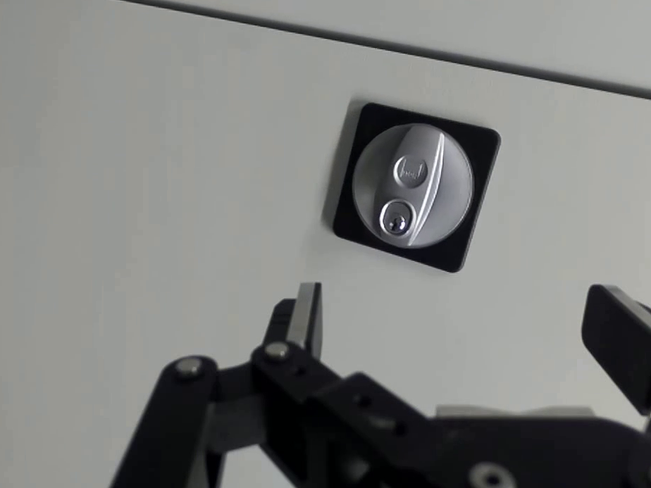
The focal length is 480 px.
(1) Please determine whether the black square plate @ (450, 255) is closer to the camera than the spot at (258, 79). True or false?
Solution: true
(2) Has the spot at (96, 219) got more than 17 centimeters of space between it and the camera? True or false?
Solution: true
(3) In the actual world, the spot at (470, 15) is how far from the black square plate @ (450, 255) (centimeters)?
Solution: approximately 14.2 centimeters
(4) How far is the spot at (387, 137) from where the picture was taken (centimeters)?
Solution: approximately 29.3 centimeters
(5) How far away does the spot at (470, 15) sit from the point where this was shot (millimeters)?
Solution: approximately 278 millimeters
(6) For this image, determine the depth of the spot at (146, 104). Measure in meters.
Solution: approximately 0.364 meters
